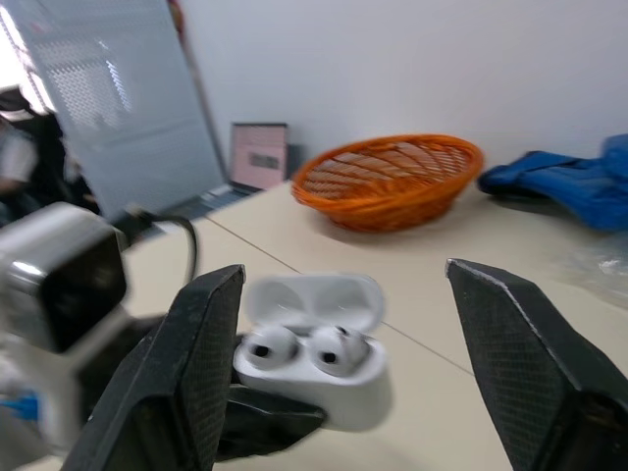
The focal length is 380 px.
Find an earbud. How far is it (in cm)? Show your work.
Pixel: (339, 348)
Opposite edges: (308, 343), (364, 359)
Size in the image = √((364 − 308)² + (359 − 343)²) = 58 px
Real size ≈ 2.0 cm
Depth = focal length × real size ÷ size in the image = 380 × 2.0 ÷ 58 = 13.1 cm
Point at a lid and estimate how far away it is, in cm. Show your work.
Pixel: (301, 303)
Opposite edges: (246, 303), (384, 303)
Size in the image = 384 − 246 = 138 px
Real size ≈ 5.5 cm
Depth = focal length × real size ÷ size in the image = 380 × 5.5 ÷ 138 = 15.1 cm
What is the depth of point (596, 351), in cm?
6.1
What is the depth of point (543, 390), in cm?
6.3
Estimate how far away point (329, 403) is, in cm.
13.3
